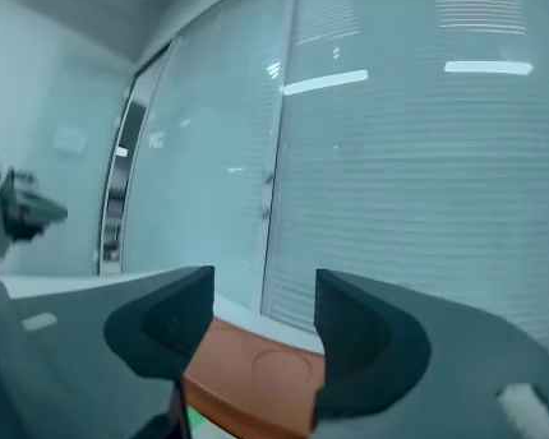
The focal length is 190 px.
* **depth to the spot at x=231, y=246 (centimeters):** 59.1
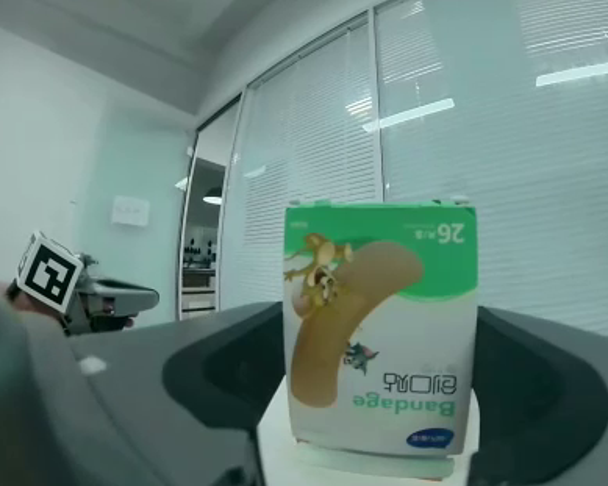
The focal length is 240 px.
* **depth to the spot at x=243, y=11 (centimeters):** 160.0
